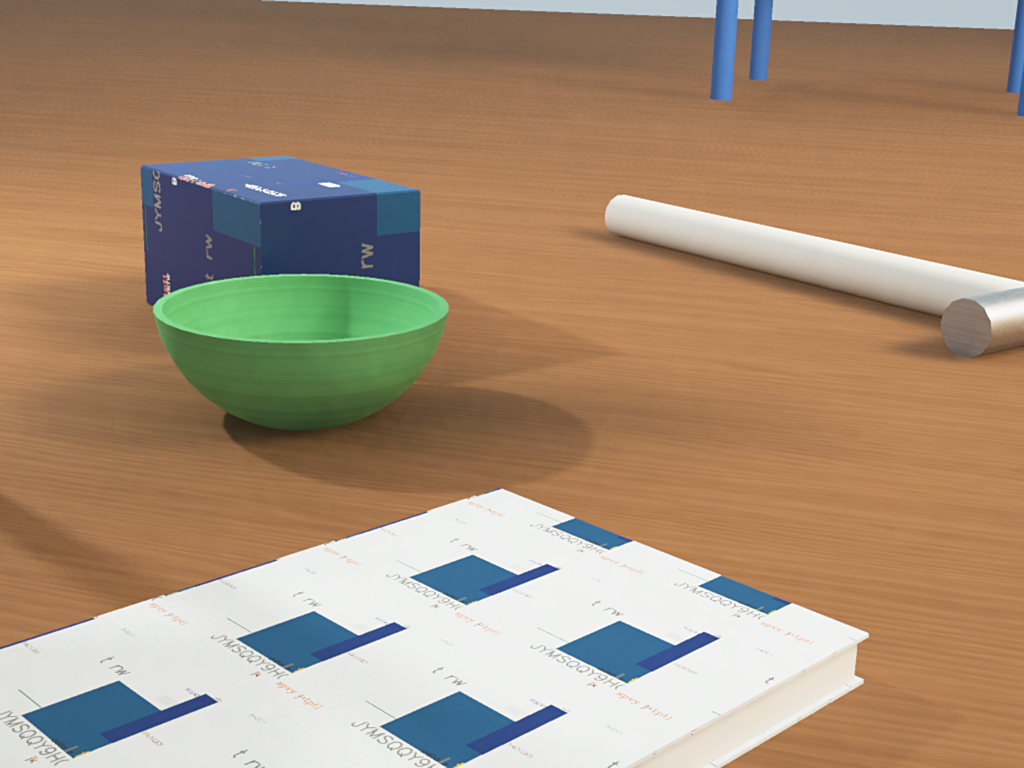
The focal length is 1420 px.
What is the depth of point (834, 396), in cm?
56.8
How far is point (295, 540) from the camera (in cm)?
41.3
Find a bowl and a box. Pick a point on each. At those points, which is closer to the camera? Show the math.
Bowl: at (301, 369), depth ≈ 47.4 cm
Box: at (273, 223), depth ≈ 57.8 cm
Compare the depths: 47.4 < 57.8
Answer: bowl
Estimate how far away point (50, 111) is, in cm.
148.2
